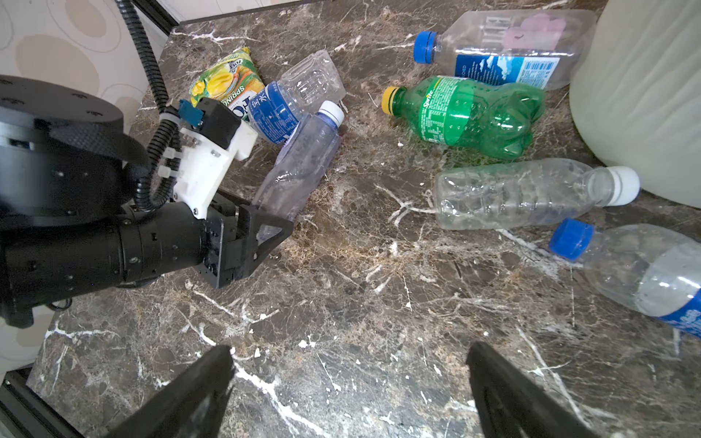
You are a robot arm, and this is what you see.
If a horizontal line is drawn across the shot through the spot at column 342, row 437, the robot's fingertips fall above it.
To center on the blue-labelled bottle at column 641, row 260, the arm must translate right.
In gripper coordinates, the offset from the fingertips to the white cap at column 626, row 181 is 23.0 centimetres to the right, 2.1 centimetres up and 12.8 centimetres forward.
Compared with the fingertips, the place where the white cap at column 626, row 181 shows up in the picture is higher.
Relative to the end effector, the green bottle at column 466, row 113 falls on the right.
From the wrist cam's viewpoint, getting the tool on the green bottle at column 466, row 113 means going up.
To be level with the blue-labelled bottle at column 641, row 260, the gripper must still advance 7.7 centimetres.
